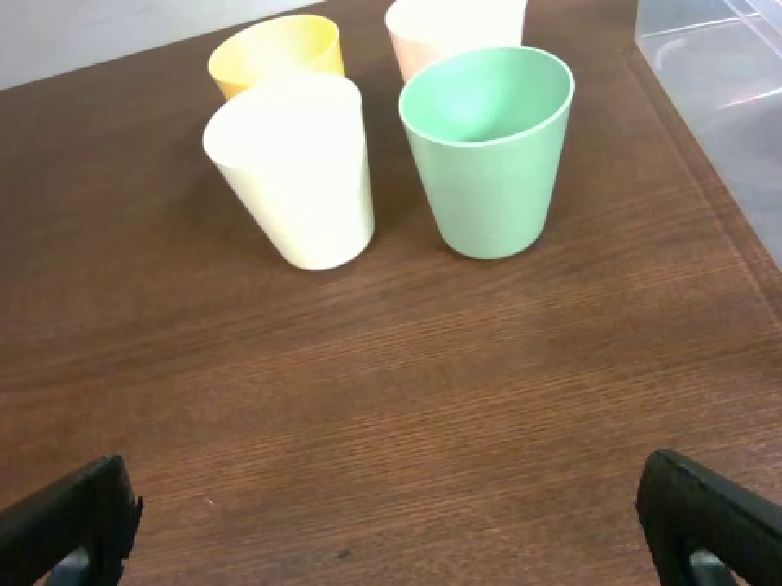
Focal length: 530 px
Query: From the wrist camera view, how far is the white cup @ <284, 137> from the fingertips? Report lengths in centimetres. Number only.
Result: 22.7
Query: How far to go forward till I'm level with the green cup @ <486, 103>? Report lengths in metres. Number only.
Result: 0.217
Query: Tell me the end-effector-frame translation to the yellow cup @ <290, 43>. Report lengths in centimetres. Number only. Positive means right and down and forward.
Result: [-6.4, -6.9, 29.1]
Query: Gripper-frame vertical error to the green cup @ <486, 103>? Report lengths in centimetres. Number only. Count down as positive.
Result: -4.1
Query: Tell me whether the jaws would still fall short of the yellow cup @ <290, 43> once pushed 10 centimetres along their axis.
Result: yes
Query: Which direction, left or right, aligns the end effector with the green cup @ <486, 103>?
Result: right
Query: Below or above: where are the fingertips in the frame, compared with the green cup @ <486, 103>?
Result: below
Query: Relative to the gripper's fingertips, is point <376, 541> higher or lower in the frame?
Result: lower
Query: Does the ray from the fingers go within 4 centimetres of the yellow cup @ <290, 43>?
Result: no
